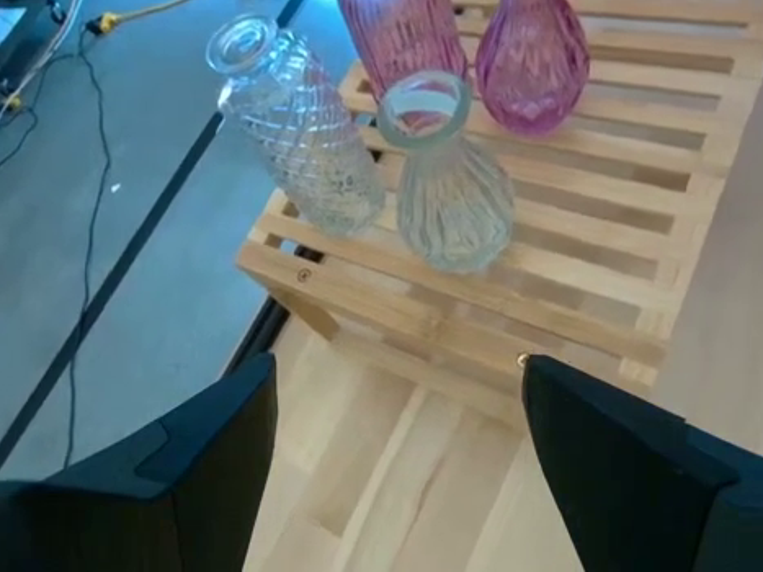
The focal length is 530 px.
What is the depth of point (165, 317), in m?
1.681
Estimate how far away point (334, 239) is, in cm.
33.0
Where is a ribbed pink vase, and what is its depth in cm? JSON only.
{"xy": [533, 51], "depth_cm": 26.6}
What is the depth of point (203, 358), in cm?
156.4
